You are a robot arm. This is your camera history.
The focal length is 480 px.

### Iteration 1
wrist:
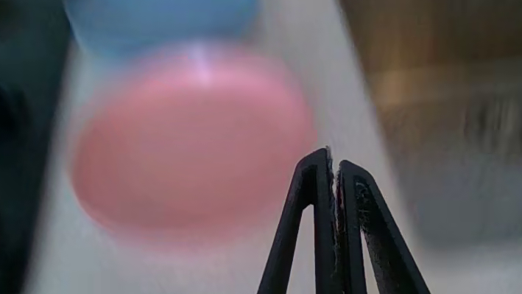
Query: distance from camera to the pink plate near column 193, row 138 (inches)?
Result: 17.1 inches
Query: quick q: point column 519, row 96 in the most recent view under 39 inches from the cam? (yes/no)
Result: Yes

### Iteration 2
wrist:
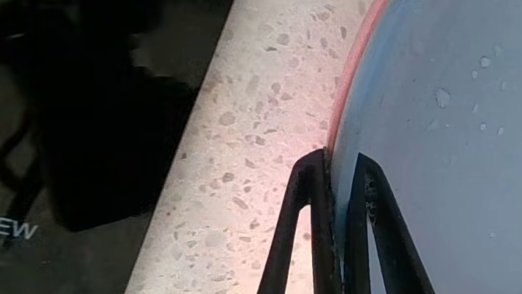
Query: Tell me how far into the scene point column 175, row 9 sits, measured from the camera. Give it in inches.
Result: 4.8 inches
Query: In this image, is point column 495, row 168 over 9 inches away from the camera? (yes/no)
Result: No
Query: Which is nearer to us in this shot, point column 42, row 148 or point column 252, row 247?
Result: Point column 42, row 148
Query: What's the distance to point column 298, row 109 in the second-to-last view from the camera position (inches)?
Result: 16.4 inches

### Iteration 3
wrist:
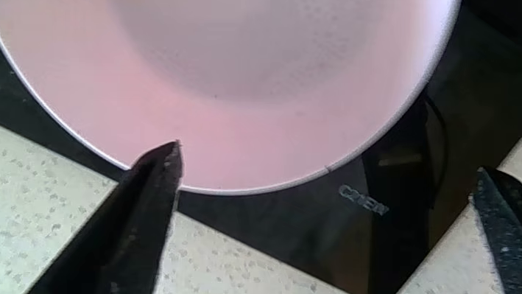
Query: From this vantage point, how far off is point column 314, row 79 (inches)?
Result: 6.6 inches
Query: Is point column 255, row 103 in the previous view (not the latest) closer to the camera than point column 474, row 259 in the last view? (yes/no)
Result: Yes

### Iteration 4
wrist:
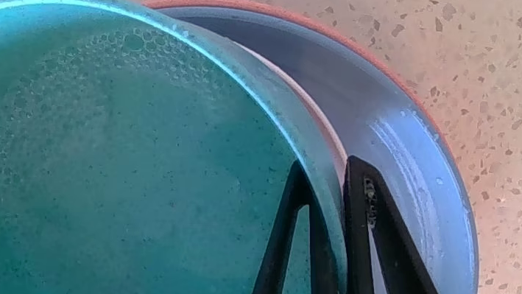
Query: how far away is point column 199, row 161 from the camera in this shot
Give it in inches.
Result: 6.6 inches
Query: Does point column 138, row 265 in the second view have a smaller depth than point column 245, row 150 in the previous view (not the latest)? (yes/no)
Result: Yes
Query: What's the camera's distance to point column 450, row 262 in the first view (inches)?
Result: 12.9 inches
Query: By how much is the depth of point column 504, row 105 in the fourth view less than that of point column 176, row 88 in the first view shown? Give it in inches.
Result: 11.0 inches
